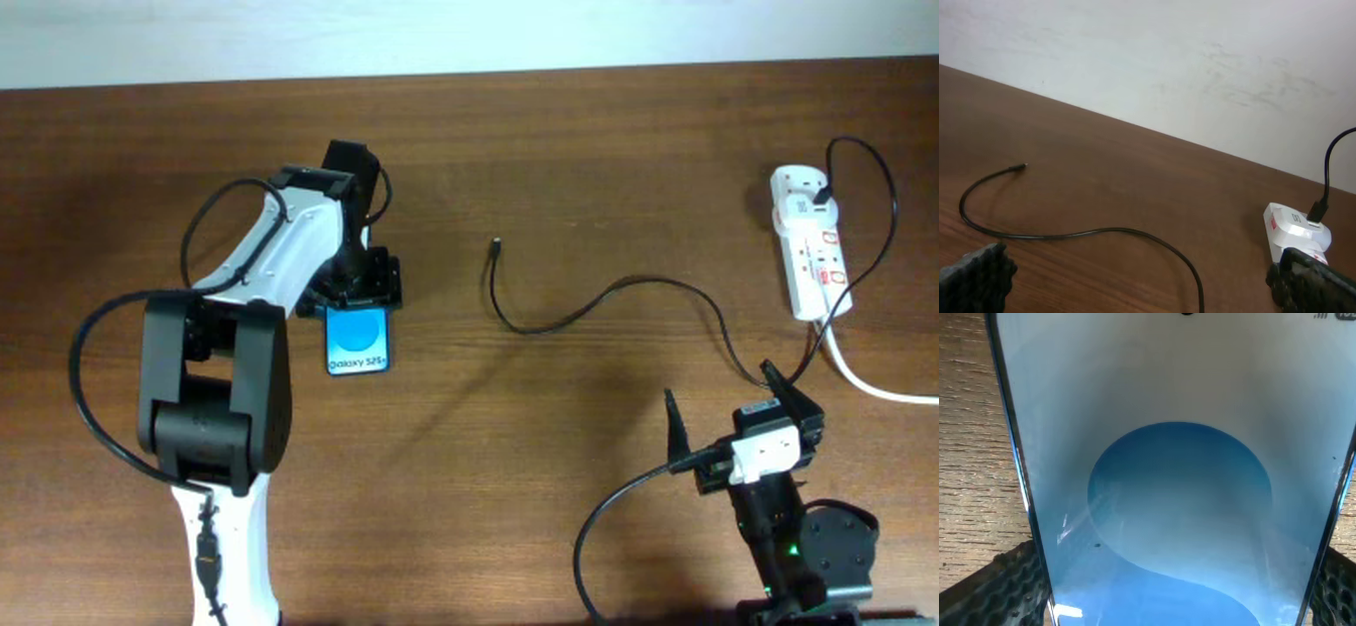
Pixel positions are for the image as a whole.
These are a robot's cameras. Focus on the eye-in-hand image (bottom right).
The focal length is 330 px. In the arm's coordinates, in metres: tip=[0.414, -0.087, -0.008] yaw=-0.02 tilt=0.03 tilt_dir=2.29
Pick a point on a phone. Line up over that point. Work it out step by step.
Phone: at (1184, 414)
Spot straight below the gripper: (1181, 561)
Offset right in the picture ~ 0.000 m
Offset up in the picture ~ 0.048 m
Picture right, in the arm's axes = (cos(yaw), sin(yaw)) = (cos(-0.02), sin(-0.02)) = (1.000, -0.020)
Picture up, in the arm's axes = (-sin(yaw), cos(yaw)) = (0.020, 1.000)
Move = offset right * picture right + offset up * picture up = 0.000 * (1.000, -0.020) + 0.048 * (0.020, 1.000) = (0.001, 0.048) m
Goal = tip + move = (0.414, -0.087) + (0.001, 0.048) = (0.415, -0.039) m
Distance to move = sqrt(0.001**2 + 0.048**2) = 0.048 m
Already lined up (within 0.02 m)? 0.048 >= 0.02, so no
